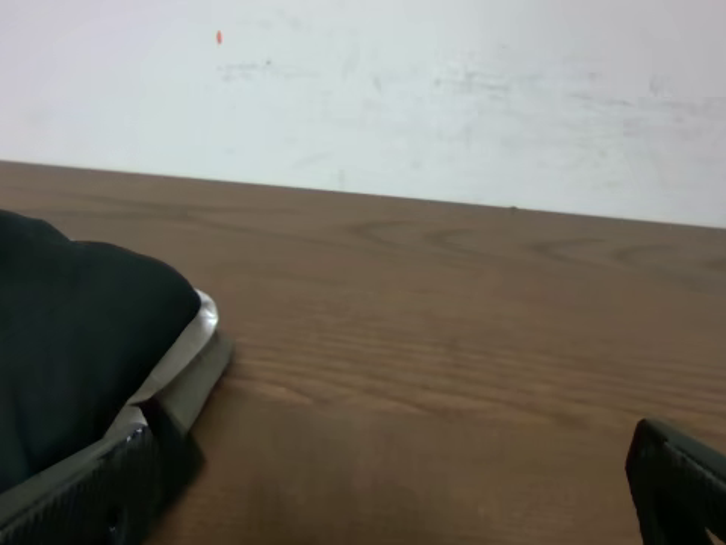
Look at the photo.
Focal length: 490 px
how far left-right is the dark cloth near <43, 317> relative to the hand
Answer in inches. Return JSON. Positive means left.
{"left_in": 5.0}

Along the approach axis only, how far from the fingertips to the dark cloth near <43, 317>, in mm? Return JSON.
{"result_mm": 84}

